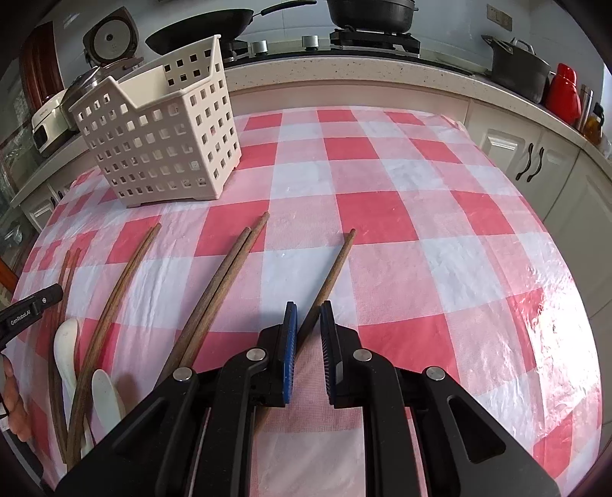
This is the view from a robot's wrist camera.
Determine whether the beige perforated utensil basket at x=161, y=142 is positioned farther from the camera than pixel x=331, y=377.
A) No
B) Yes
B
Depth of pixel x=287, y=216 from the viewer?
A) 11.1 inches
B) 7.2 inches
B
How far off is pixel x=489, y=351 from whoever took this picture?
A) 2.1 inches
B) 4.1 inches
B
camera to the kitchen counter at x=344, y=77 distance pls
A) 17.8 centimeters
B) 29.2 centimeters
B
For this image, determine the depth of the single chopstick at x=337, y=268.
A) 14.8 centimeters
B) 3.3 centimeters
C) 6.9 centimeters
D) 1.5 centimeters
A
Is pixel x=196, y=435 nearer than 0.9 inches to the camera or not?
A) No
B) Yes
A
